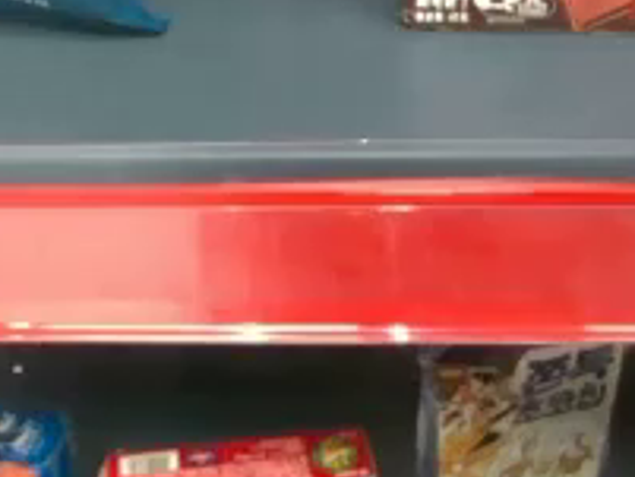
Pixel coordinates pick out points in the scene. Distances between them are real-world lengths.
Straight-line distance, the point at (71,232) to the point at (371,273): 7.3 centimetres.
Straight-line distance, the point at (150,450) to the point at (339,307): 34.4 centimetres.
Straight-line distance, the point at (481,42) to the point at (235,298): 10.7 centimetres.
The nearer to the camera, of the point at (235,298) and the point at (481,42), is the point at (235,298).
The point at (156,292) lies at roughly 25.5 centimetres from the camera.
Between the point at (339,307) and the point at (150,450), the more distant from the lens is the point at (150,450).
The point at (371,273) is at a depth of 25.3 centimetres.
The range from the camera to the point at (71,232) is 24.9 centimetres.
